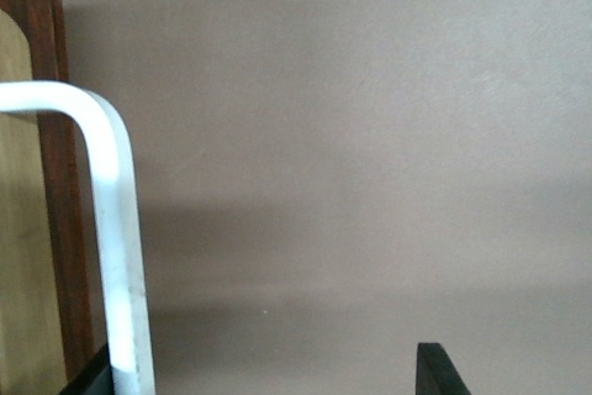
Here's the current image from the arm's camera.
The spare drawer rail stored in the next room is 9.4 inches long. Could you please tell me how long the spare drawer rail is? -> 9.4 inches
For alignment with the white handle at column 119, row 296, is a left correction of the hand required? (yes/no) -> yes
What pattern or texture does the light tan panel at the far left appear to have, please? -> A wood-like grain
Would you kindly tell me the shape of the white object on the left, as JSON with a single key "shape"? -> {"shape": "bar bent at a rounded corner"}
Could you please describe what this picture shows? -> A white, handle-like bar curves down the left side in front of light and dark brown wood-like pieces, beside a broad, plain greyish-brown surface, with dark gripper tips at the bottom edge.
